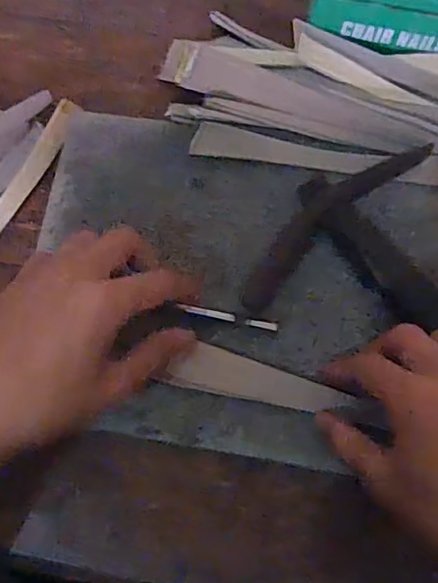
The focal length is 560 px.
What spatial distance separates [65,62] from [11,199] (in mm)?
119

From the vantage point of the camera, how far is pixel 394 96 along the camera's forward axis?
0.397m

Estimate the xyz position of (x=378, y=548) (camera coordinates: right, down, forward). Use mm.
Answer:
(84, 138, 304)

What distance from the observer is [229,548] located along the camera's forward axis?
32.3 centimetres

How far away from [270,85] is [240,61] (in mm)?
27

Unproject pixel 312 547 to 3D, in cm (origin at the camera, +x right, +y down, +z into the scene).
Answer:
(5.2, 14.5, 31.6)

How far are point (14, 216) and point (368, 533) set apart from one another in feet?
0.970

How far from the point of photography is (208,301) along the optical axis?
339mm

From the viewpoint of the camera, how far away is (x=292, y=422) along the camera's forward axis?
1.065 ft

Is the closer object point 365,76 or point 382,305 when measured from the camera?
point 382,305

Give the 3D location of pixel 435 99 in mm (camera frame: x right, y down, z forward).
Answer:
(146, -131, 400)

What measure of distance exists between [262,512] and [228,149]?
0.231 m

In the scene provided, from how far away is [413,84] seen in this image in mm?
402

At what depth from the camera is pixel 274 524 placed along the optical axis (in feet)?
1.054

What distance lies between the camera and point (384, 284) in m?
0.348

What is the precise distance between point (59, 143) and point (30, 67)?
0.074 metres

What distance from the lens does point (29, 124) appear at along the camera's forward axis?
15.18 inches

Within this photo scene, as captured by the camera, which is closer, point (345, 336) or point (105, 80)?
point (345, 336)

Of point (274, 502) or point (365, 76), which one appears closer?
point (274, 502)

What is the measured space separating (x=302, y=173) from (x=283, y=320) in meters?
0.100

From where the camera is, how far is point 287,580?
1.032ft
